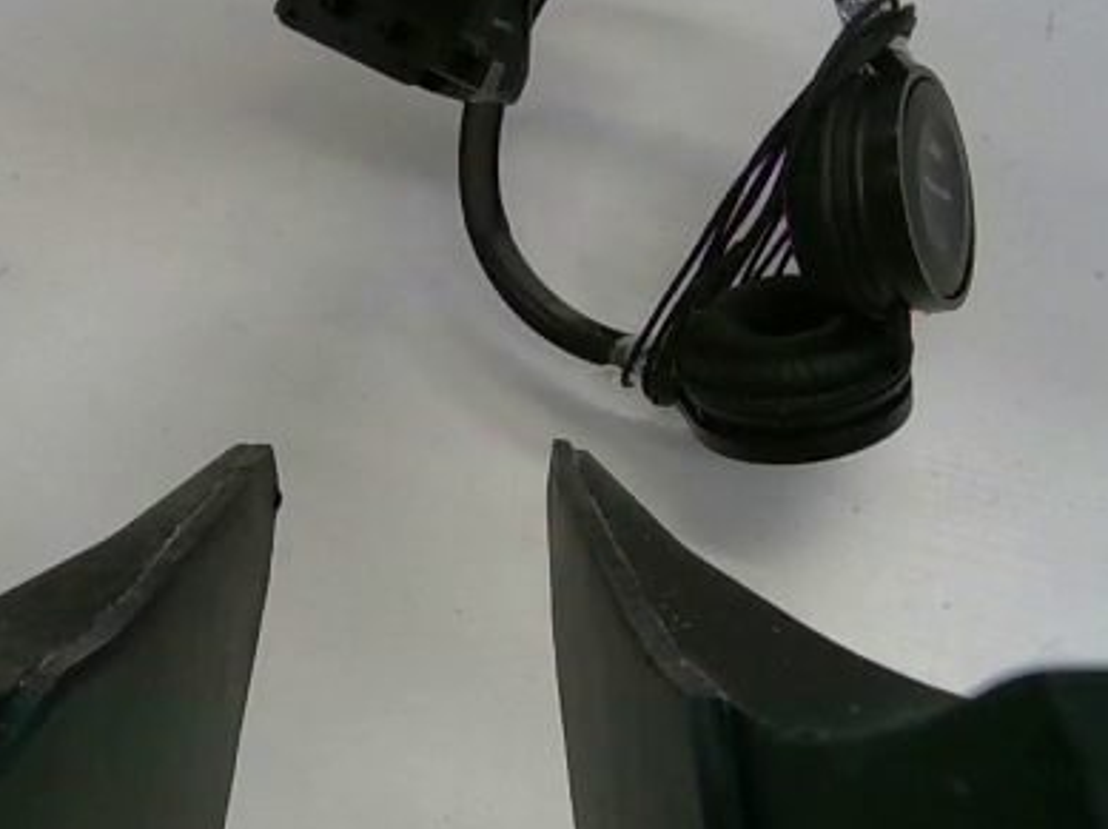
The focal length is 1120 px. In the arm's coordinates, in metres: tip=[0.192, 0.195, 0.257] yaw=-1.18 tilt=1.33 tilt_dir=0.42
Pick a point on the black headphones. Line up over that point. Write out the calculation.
Black headphones: at (779, 343)
Spot straight below the gripper: (526, 717)
Gap right in the picture ≈ 0.078 m
Gap up in the picture ≈ 0.086 m
Picture right, in the arm's axes = (cos(yaw), sin(yaw)) = (cos(-1.18), sin(-1.18)) = (0.381, -0.925)
Picture up, in the arm's axes = (-sin(yaw), cos(yaw)) = (0.925, 0.381)
Move = gap right × picture right + gap up × picture up = 0.078 × (0.381, -0.925) + 0.086 × (0.925, 0.381) = (0.109, -0.039) m
Goal = tip + move = (0.192, 0.195) + (0.109, -0.039) = (0.301, 0.156) m
Distance to move = √(0.109² + (-0.039)²) = 0.116 m
Already lined up (within 0.02 m)? 0.116 ≥ 0.02, so no
